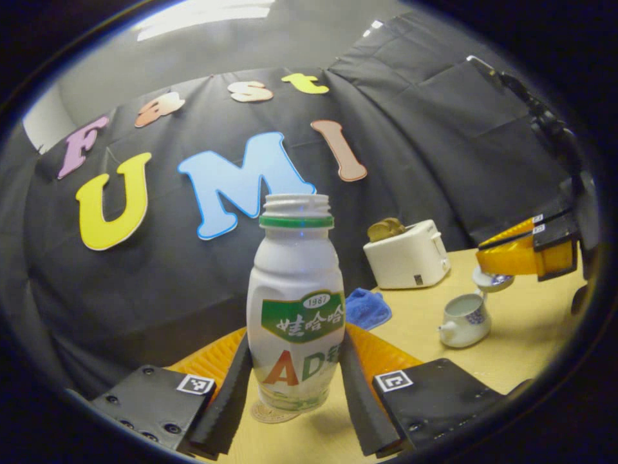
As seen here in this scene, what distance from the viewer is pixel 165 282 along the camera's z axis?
1.370ft

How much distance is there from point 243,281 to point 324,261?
43.2 centimetres

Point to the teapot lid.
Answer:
(492, 280)

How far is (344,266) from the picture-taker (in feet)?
1.842

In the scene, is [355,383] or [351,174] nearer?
[355,383]

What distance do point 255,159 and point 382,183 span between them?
0.439 metres

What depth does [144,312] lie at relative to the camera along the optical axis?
14.97 inches

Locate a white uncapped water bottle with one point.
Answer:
[295, 270]

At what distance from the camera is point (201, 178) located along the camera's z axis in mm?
498

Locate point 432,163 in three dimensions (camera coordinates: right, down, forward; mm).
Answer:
(471, -290, 627)

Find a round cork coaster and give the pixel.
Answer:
(268,414)

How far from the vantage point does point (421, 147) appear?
63.7 centimetres

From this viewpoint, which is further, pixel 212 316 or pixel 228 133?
pixel 228 133

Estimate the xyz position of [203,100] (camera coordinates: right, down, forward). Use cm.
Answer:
(-40.7, -61.8, 58.0)

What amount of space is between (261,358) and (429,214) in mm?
759

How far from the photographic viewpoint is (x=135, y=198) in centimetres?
43.3

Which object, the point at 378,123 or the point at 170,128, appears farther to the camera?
the point at 378,123

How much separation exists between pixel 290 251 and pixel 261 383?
0.107m

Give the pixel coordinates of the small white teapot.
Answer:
[465,321]

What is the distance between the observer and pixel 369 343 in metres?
0.103

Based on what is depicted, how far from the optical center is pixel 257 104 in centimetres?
62.4
